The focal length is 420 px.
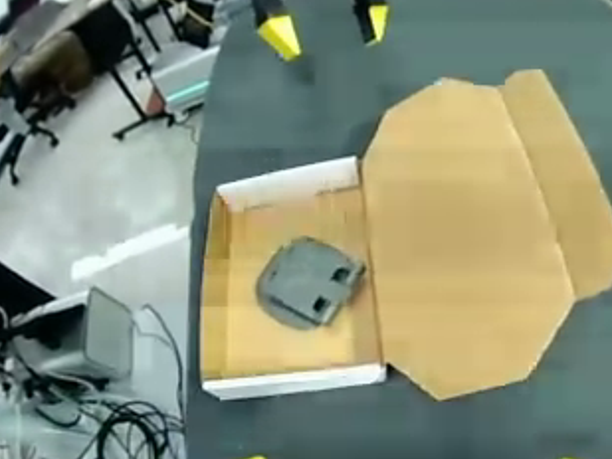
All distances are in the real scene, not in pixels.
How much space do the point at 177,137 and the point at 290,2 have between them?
50.26 inches

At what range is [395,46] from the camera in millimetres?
546

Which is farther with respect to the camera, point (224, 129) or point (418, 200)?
point (224, 129)

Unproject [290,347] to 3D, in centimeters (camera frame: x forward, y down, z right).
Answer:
(34.3, 9.9, -1.5)

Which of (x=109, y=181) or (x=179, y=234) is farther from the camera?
(x=109, y=181)

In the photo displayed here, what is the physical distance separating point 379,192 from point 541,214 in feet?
0.476

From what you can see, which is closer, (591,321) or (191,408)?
(591,321)

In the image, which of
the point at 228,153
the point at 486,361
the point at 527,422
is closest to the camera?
the point at 486,361

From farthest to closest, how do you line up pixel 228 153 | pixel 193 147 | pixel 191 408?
pixel 193 147 → pixel 228 153 → pixel 191 408

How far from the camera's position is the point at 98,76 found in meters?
2.659

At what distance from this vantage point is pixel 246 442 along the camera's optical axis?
312 millimetres

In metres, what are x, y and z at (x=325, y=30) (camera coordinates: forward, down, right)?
(0.613, -0.320, 0.015)

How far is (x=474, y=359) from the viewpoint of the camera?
0.225 m

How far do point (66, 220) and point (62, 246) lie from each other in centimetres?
15.6

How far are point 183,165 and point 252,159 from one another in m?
1.343

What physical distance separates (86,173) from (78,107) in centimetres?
87.9

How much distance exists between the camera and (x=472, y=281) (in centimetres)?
25.0

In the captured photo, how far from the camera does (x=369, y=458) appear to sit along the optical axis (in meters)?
0.278

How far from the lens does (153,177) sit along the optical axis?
1748 mm

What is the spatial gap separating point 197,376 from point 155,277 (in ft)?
3.751

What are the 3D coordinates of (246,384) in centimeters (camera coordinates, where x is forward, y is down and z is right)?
(29.9, 11.5, -4.9)

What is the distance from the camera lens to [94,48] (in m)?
2.268

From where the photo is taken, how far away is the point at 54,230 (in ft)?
6.044
